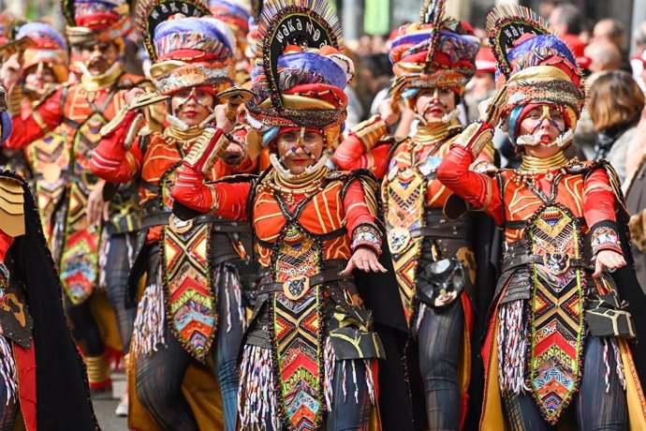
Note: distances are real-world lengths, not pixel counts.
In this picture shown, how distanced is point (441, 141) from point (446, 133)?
6 centimetres

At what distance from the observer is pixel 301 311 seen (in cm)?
1140

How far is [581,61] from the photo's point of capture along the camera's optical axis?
1842cm

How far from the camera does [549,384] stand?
11.8m

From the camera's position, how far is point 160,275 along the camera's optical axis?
1360 cm

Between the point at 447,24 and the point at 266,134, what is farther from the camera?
the point at 447,24

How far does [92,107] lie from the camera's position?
16.5 meters

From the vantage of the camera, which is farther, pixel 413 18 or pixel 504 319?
pixel 413 18

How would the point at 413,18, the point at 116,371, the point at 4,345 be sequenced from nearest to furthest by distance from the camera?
1. the point at 4,345
2. the point at 116,371
3. the point at 413,18

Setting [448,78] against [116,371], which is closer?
[448,78]

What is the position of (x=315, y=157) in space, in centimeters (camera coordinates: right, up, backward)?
(-3, 25, -1177)

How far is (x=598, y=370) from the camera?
11586 millimetres

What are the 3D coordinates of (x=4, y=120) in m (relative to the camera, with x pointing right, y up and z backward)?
(-1.37, 0.41, -11.61)

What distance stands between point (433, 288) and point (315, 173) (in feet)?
6.66

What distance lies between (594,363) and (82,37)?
587 centimetres

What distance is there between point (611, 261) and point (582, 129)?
597 centimetres

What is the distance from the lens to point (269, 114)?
11.7m

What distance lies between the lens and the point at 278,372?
447 inches

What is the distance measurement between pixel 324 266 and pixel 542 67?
5.09 feet

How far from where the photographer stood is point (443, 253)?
13758 mm

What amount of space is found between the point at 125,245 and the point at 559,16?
6881mm

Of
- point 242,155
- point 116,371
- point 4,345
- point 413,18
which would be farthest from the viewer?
point 413,18

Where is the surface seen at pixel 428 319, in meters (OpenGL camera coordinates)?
(0.53, -0.53, -13.60)
